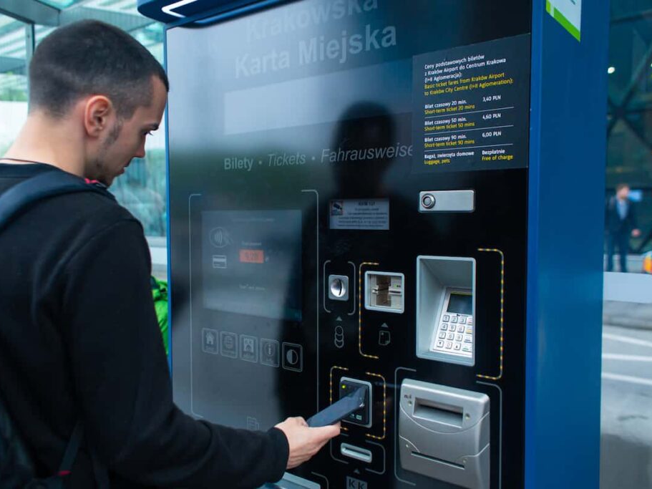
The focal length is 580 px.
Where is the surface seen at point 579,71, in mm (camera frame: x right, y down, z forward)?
(652, -446, 1506)

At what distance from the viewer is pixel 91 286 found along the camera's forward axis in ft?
3.12

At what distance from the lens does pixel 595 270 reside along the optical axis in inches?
64.9

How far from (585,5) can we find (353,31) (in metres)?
0.62

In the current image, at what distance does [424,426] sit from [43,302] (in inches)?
38.0

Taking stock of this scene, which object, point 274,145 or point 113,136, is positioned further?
point 274,145

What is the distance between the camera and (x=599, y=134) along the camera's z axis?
5.41ft

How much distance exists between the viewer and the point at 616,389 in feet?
13.9

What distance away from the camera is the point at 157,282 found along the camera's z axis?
3693 mm

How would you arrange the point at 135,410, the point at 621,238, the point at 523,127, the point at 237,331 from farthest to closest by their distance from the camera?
the point at 621,238
the point at 237,331
the point at 523,127
the point at 135,410

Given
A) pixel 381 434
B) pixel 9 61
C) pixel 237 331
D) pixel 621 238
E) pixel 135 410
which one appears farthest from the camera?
pixel 621 238

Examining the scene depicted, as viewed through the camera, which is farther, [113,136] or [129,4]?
[129,4]

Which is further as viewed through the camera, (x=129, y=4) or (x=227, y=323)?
(x=129, y=4)

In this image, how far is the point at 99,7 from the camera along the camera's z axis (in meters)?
4.41

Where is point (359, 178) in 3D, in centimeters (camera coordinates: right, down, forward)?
(9, -18, 161)

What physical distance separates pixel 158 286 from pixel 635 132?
390 inches

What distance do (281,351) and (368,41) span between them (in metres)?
0.96

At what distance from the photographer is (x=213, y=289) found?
80.6 inches

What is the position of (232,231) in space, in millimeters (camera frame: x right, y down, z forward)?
(-317, -43, 1973)

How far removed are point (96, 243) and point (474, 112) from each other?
90cm

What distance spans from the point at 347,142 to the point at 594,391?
1.01 meters

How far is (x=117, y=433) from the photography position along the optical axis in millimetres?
1003

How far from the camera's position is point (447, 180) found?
4.72 ft
